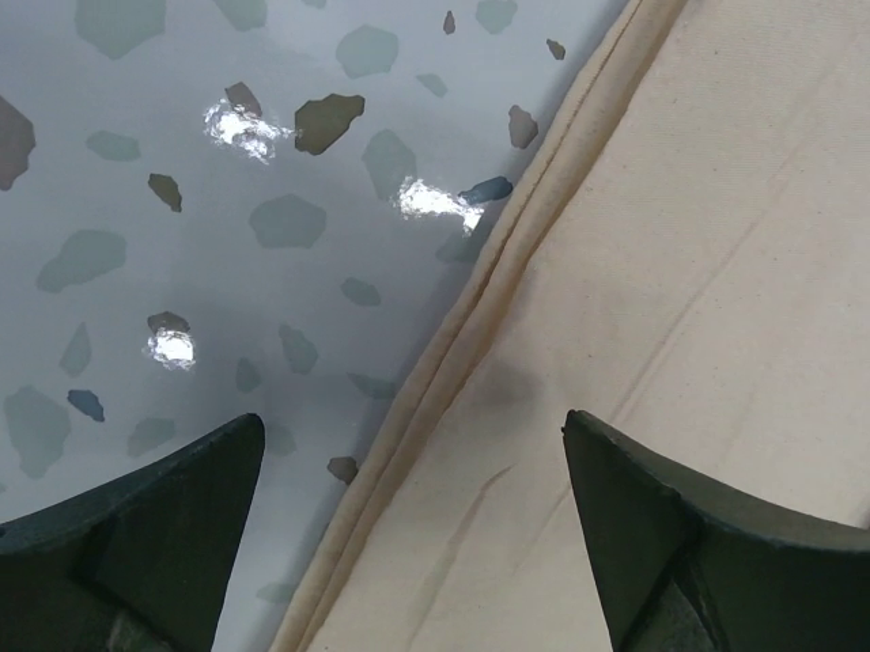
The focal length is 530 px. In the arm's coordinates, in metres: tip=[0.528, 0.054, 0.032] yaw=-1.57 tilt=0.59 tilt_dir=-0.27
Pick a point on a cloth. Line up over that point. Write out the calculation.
Cloth: pixel (687, 304)
Spot straight below the gripper: (408, 398)
Gap right in the picture ≈ 0.091 m
Gap up in the picture ≈ 0.026 m
Picture right, in the arm's axes = (cos(yaw), sin(yaw)) = (cos(-1.57), sin(-1.57)) = (0.001, -1.000)
Picture up, in the arm's axes = (-sin(yaw), cos(yaw)) = (1.000, 0.001)
Move = gap right × picture right + gap up × picture up = 0.091 × (0.001, -1.000) + 0.026 × (1.000, 0.001) = (0.026, -0.091) m
New position = tip + move = (0.528, 0.054) + (0.026, -0.091) = (0.554, -0.037) m
Length of the move = √(0.026² + (-0.091)²) = 0.095 m
Lined up already (within 0.02 m)? 0.095 ≥ 0.02, so no
